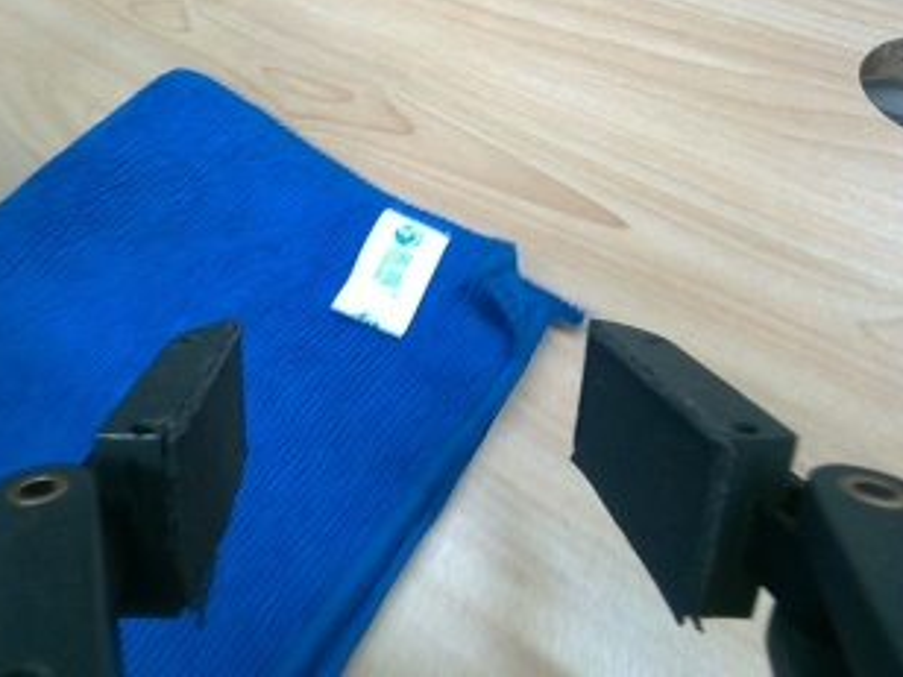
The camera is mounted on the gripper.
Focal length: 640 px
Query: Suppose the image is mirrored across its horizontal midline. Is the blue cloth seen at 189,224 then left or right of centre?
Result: left
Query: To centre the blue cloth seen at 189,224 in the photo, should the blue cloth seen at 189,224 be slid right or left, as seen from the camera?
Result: right
